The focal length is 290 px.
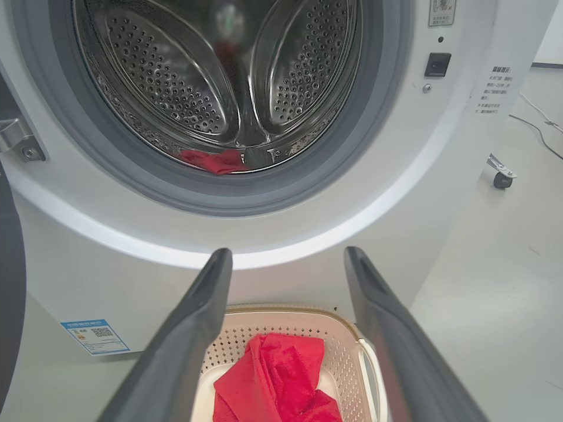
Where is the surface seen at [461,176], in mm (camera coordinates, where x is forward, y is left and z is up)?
(304, -193, 37)

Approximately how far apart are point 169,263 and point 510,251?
0.832 meters

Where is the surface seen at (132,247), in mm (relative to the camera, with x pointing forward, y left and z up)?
(312, 162, -40)

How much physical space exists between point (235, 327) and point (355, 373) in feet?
0.484

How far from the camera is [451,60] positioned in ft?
0.811

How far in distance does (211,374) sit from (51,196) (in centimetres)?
28.2

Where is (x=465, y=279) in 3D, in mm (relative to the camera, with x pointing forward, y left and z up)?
(632, -418, -156)

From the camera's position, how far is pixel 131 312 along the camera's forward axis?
0.375 m

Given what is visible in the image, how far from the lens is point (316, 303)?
1.195 ft

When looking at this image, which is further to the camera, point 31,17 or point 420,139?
point 420,139

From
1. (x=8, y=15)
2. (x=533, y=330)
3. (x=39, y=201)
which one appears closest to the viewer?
(x=8, y=15)

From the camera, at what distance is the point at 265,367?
0.307 metres

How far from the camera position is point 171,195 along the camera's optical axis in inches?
11.67

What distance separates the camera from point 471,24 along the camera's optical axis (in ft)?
0.757

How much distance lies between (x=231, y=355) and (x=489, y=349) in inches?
18.86

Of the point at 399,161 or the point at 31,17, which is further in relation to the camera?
the point at 399,161

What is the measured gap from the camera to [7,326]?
0.218 meters

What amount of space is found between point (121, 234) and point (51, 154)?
9.9 centimetres

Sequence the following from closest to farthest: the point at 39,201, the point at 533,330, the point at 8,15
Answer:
the point at 8,15 → the point at 39,201 → the point at 533,330

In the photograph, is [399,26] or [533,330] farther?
[533,330]

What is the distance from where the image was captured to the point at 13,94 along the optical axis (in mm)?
217

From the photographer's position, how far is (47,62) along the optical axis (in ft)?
0.690

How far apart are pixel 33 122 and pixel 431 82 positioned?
342mm
